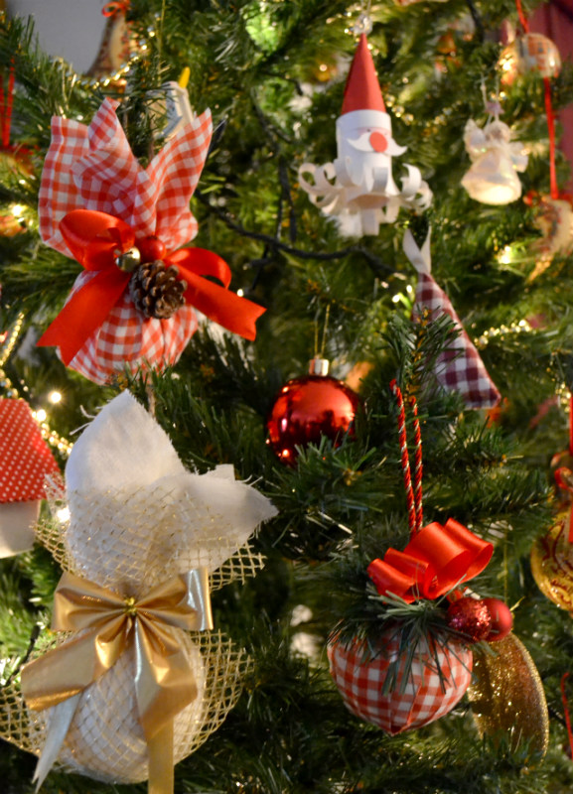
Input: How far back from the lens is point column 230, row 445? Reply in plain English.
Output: Seen from the camera, point column 230, row 445 lies at a depth of 0.646 metres.
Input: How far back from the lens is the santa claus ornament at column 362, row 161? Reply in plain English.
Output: Seen from the camera, the santa claus ornament at column 362, row 161 lies at a depth of 0.745 metres.
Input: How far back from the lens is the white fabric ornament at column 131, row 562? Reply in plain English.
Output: Seen from the camera, the white fabric ornament at column 131, row 562 lies at a depth of 0.562 metres.
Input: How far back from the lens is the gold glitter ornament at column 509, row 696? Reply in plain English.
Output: Seen from the camera, the gold glitter ornament at column 509, row 696 lies at a depth of 0.657 metres.
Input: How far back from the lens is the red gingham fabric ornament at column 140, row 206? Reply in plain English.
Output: Seen from the camera, the red gingham fabric ornament at column 140, row 206 lies at a depth of 0.639 metres.
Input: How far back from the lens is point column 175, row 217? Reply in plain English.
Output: Seen from the camera, point column 175, row 217 lies at a depth of 0.666 metres.
